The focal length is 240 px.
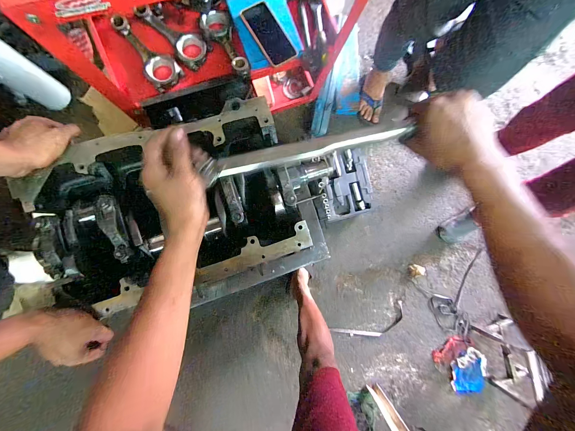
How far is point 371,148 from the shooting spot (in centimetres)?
116.0

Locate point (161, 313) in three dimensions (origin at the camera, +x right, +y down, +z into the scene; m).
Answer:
(-0.144, 0.112, 0.279)

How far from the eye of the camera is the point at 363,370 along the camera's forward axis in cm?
114.8

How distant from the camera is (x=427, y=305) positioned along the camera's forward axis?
1.214m

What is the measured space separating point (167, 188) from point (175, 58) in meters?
0.554

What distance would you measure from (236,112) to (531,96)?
164.5 cm

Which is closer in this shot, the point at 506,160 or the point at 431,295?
the point at 431,295

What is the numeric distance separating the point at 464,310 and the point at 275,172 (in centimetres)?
131.4

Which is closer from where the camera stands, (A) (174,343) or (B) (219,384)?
(A) (174,343)

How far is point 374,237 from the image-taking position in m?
1.132

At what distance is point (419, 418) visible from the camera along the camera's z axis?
3.816 feet

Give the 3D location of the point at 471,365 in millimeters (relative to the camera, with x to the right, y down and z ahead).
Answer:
(915, 744, 1213)

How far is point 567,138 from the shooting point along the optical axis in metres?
1.298

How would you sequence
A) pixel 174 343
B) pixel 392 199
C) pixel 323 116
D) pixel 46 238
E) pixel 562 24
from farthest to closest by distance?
pixel 392 199
pixel 323 116
pixel 562 24
pixel 46 238
pixel 174 343

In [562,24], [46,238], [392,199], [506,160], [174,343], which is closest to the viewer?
[174,343]

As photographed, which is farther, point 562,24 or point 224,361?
point 224,361

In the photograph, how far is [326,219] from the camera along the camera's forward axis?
1084 mm

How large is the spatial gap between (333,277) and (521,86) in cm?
138.3

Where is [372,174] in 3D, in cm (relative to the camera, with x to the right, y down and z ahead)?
(41.1, -19.9, 118.4)

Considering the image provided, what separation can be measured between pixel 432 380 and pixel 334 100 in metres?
1.423

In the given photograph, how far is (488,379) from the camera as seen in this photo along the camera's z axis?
1.199 metres

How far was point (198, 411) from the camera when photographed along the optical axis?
1.039 meters

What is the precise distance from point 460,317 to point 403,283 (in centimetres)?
36.1
